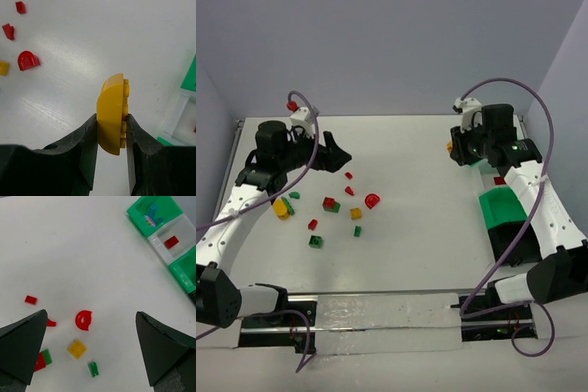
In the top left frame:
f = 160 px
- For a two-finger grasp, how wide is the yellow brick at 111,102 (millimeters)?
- 24 millimeters
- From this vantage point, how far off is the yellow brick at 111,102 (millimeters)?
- 123 millimeters
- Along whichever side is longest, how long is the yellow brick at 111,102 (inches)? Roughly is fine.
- 3 inches
